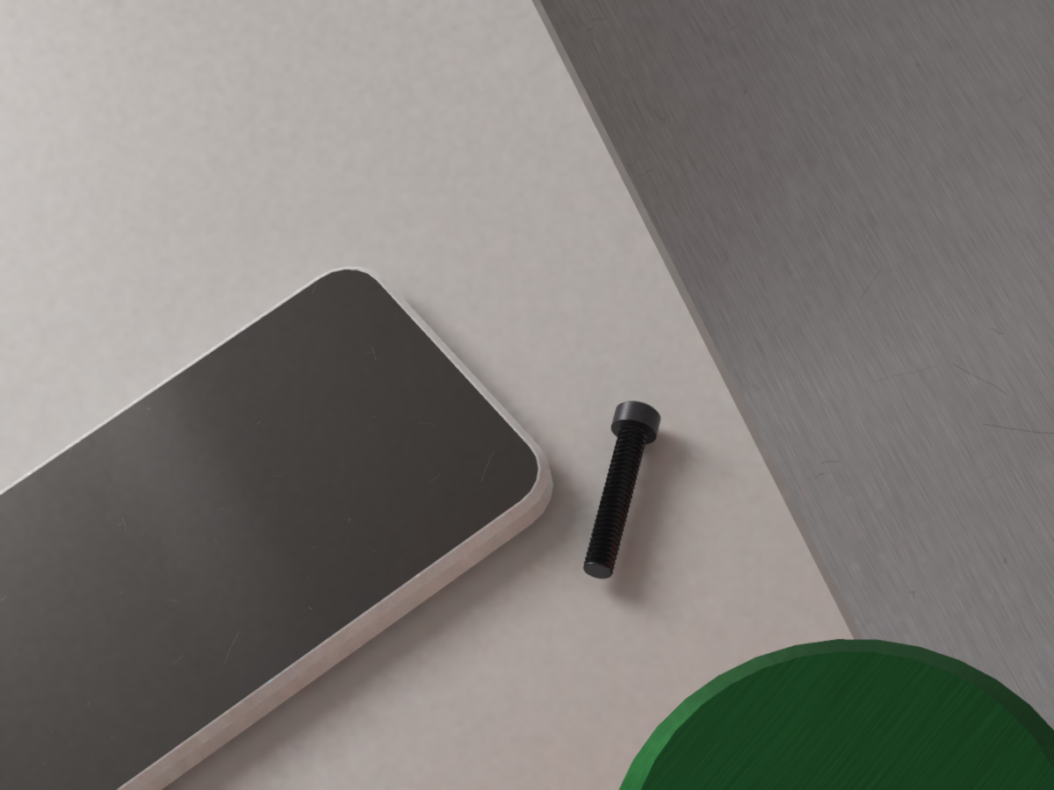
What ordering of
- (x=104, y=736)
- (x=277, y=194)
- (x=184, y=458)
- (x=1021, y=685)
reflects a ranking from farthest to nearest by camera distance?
(x=1021, y=685) > (x=277, y=194) > (x=184, y=458) > (x=104, y=736)

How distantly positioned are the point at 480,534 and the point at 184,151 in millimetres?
130

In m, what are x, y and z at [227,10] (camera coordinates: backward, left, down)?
(-0.610, 0.069, -0.089)

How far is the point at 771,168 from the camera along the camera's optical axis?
1736 millimetres

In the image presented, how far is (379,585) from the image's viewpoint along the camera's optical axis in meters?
0.510

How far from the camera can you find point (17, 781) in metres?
0.499

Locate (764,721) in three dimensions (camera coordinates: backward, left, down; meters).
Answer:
(-0.356, -0.032, 0.044)

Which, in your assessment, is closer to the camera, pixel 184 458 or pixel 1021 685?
pixel 184 458

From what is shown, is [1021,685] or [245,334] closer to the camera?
[245,334]

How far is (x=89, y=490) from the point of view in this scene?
1.746 ft

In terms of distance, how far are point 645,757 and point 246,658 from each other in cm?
16.3

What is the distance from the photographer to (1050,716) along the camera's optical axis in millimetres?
1494

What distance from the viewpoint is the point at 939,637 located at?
5.025ft

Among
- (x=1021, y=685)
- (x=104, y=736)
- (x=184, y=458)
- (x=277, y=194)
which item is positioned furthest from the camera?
(x=1021, y=685)

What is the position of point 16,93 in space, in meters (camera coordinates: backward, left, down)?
(-0.606, 0.117, -0.069)

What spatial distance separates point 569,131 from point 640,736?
146mm

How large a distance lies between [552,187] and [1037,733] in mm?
242

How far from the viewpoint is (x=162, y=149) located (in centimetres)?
58.9

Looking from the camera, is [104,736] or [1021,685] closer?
[104,736]

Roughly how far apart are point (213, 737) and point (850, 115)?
1.304 m

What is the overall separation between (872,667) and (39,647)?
0.693ft

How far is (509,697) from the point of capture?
0.501 metres

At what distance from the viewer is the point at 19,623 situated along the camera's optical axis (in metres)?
0.518
